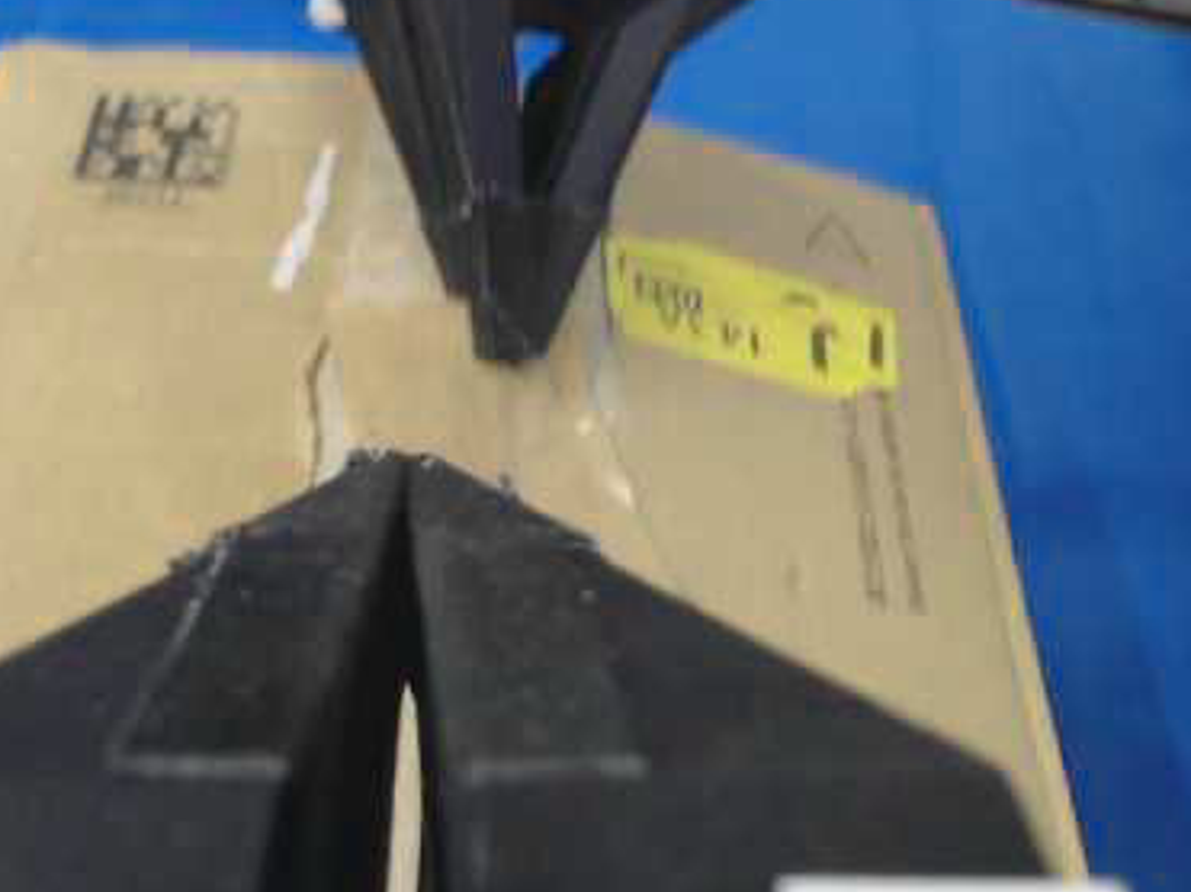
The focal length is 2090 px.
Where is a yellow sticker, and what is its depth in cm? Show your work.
Location: (691, 300)
Edges: (608, 274), (896, 364)
Size in the image = sqrt((896 - 608)**2 + (364 - 274)**2) = 302 px
True size ~ 6.2 cm
Depth = focal length * true size / size in the image = 2090 * 6.2 / 302 = 42.9 cm
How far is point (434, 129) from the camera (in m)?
0.374
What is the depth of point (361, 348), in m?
0.382
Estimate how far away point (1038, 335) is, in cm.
62.5
